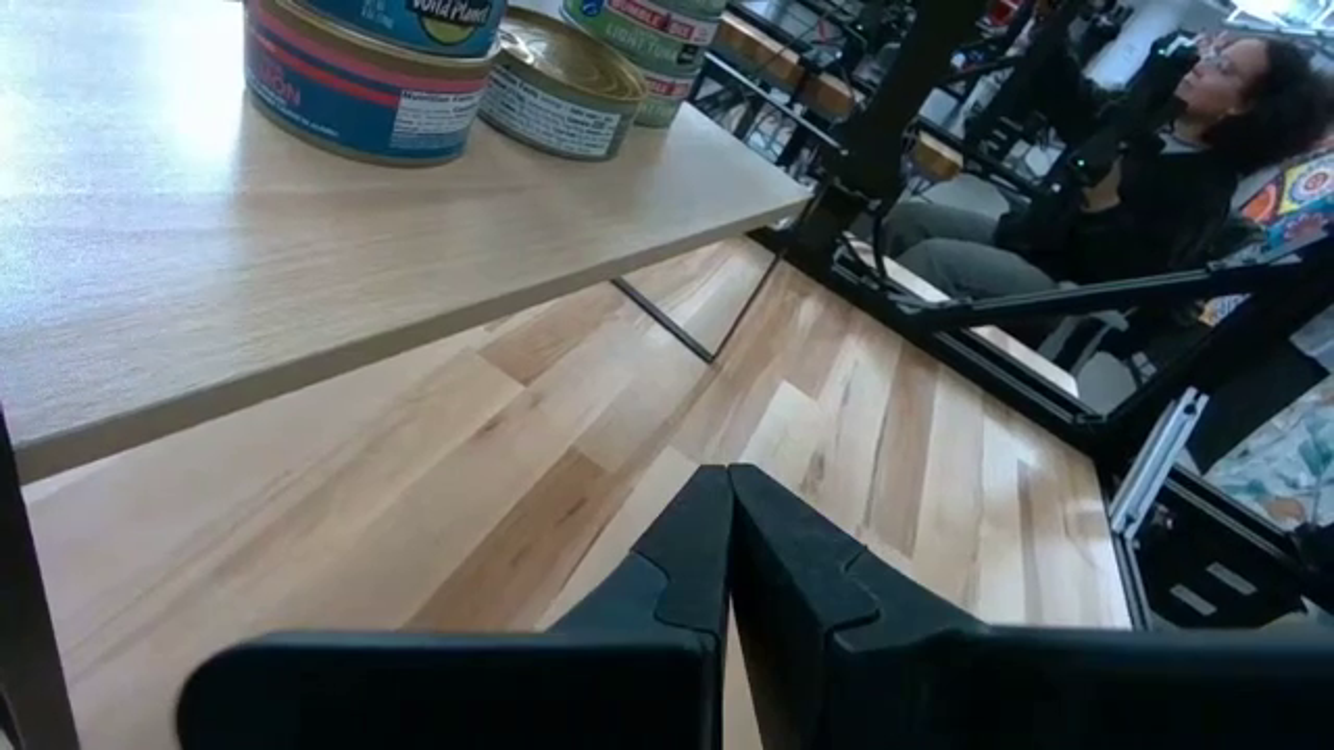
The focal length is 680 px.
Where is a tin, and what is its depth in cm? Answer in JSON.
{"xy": [372, 101], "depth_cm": 22.3}
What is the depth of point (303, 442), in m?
0.317
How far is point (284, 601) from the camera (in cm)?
26.4
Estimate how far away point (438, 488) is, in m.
0.330
